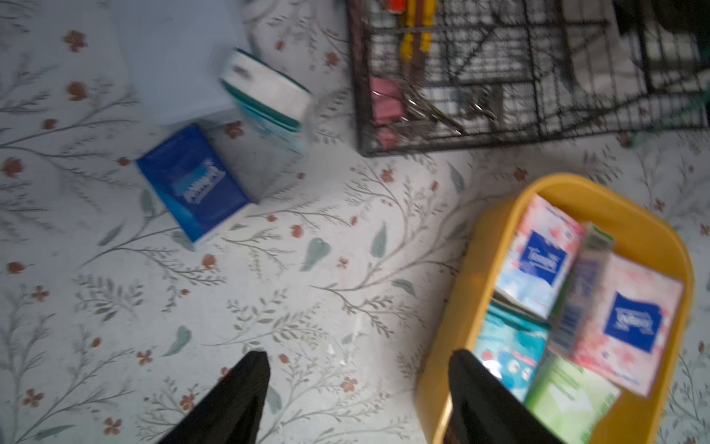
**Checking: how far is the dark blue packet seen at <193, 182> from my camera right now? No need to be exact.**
Approximately 187 mm.

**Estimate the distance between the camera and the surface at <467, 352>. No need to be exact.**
Somewhere near 90 mm.

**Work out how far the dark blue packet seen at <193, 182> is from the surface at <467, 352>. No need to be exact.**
Close to 203 mm.

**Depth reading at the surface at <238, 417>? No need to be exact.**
Approximately 76 mm.

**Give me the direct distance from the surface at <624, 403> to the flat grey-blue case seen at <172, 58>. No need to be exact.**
That's roughly 424 mm.

